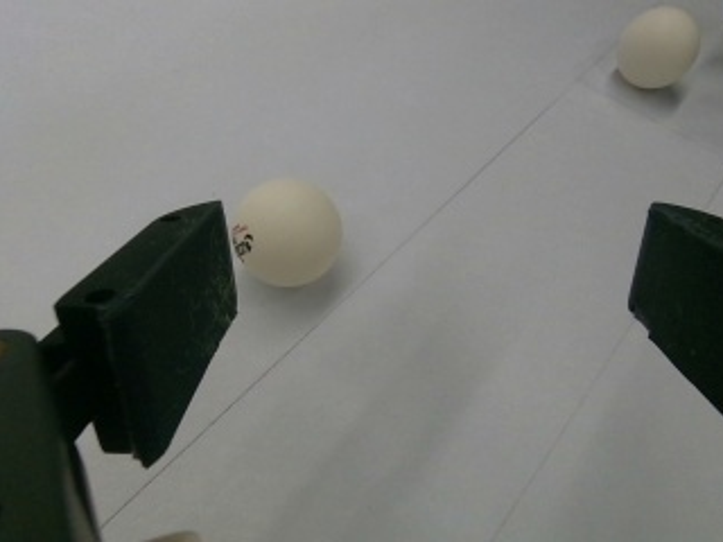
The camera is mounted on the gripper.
Ranking the spot at column 238, row 493 and the spot at column 105, row 217 by distance from the camera, which comes out farther?
=> The spot at column 105, row 217
Please tell me the depth of the spot at column 425, row 105 as seen from the camera.
=> 0.253m
How much distance separates the camera from the spot at column 523, row 371?
=> 0.174m
What is the direct line distance between the spot at column 102, row 251 and the spot at column 238, row 493?
=> 0.112m
Which has the lower depth value, the spot at column 392, row 405 or the spot at column 102, row 251?
=> The spot at column 392, row 405
Camera-to-spot at column 179, row 355 range?
=> 0.082m
How far off is the spot at column 105, row 217 from the spot at column 523, row 371?
=> 0.180m
